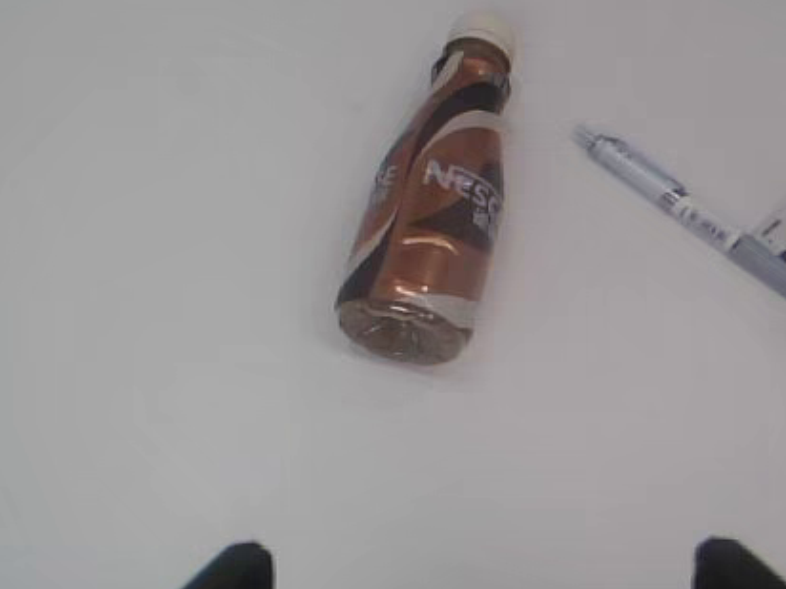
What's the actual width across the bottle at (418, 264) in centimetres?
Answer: To fit around the bottle at (418, 264), the fingers should spread 5.4 cm.
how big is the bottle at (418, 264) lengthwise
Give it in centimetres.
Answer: Lengthwise, the bottle at (418, 264) comes in at around 16.6 cm.
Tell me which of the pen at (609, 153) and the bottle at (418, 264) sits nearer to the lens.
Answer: Between the pen at (609, 153) and the bottle at (418, 264), the one closer to the camera is the bottle.
